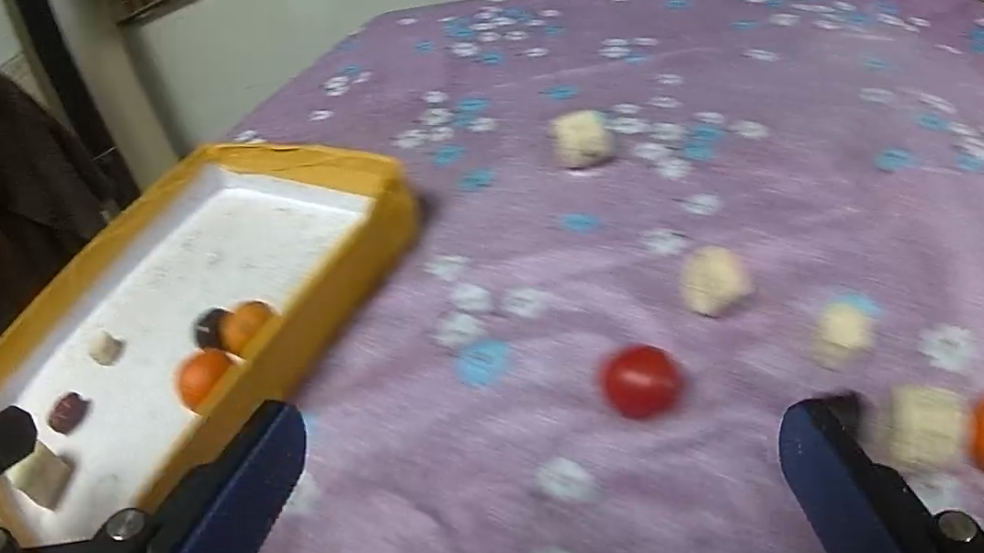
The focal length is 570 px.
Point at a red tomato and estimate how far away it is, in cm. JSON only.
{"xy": [640, 376], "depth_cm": 20.1}
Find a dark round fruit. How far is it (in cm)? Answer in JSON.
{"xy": [207, 330], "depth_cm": 26.5}
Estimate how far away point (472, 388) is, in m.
0.235
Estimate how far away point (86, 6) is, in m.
1.236
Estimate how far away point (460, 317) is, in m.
0.267
